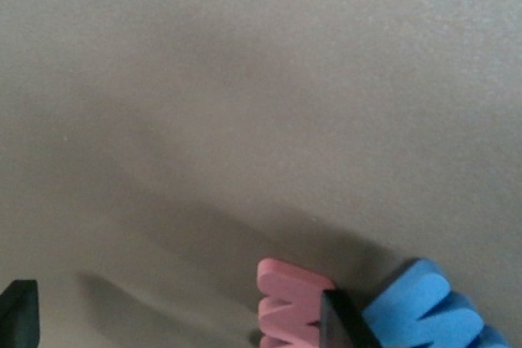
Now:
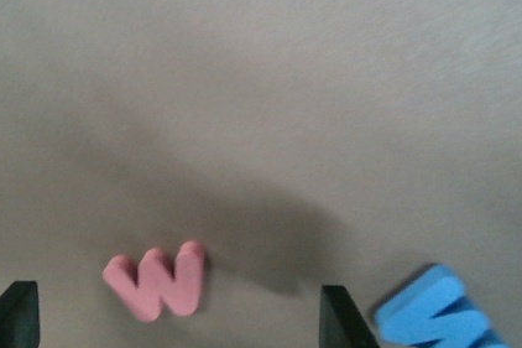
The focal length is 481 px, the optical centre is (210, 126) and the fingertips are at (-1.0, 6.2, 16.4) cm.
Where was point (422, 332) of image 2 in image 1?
[411, 334]
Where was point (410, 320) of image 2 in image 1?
[397, 321]
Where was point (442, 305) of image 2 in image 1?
[430, 304]
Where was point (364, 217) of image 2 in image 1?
[353, 219]
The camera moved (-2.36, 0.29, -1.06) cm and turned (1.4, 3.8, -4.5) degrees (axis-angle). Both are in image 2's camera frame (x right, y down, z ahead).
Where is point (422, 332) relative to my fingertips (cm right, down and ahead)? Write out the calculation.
Match in image 1: (411, 334)
Lens distortion: small
Without the rotation = (411, 334) rotated by (-1.4, -3.8, 4.5) degrees = (360, 357)
Parallax in x = 360 - 422 = -62 px
Pixels from centre = 360 - 210 = 150 px
Depth = (focal length * move right - pixels from centre * move ahead) / parallax = (481 * (-2.36) - 150 * (-1.06)) / (-62) = (-1135.16 - (-159)) / (-62) = -976.16 / (-62) = 15.7 cm
Right of the camera = (x - centre x) * depth / focal length = (422 - 210) * 15.7 / 481 = 6.9 cm
Down from the camera = (y - centre y) * depth / focal length = (332 - 126) * 15.7 / 481 = 6.7 cm
From the fingertips = (right, down, depth) - fingertips = (6.9, 6.7, 15.7) - (-1.0, 6.2, 16.4) = (7.9, 0.5, -0.7) cm
Would closing now pinch that exact spot? no
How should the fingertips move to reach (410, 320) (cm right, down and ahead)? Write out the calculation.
Match in image 1: (397, 321)
Lens distortion: small
Without the rotation = (397, 321) rotated by (-1.4, -3.8, 4.5) degrees = (347, 343)
Parallax in x = 347 - 410 = -63 px
Pixels from centre = 347 - 210 = 137 px
Depth = (focal length * move right - pixels from centre * move ahead) / parallax = (481 * (-2.36) - 137 * (-1.06)) / (-63) = (-1135.16 - (-145.22)) / (-63) = -989.94 / (-63) = 15.7 cm
Right of the camera = (x - centre x) * depth / focal length = (410 - 210) * 15.7 / 481 = 6.5 cm
Down from the camera = (y - centre y) * depth / focal length = (320 - 126) * 15.7 / 481 = 6.3 cm
From the fingertips = (right, down, depth) - fingertips = (6.5, 6.3, 15.7) - (-1.0, 6.2, 16.4) = (7.5, 0.1, -0.7) cm
Would closing now pinch that exact spot? no
